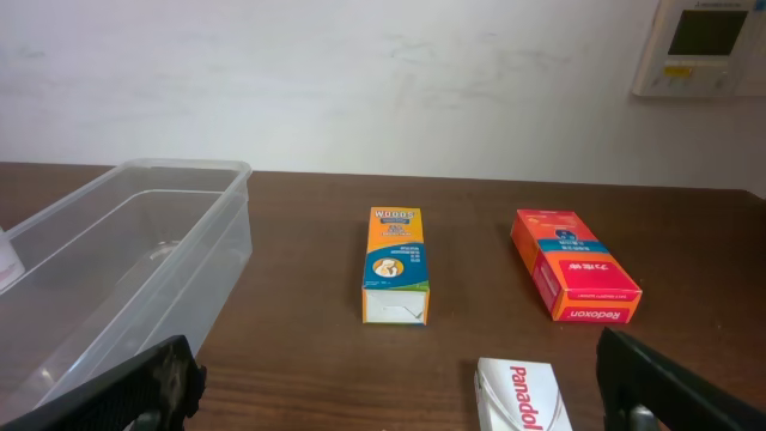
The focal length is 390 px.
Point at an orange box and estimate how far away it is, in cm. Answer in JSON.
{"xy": [589, 289], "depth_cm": 32.7}
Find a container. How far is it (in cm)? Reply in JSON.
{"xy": [134, 250], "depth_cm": 40.4}
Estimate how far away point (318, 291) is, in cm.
37.4
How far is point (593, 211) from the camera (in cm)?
53.5
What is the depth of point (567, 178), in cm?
61.9
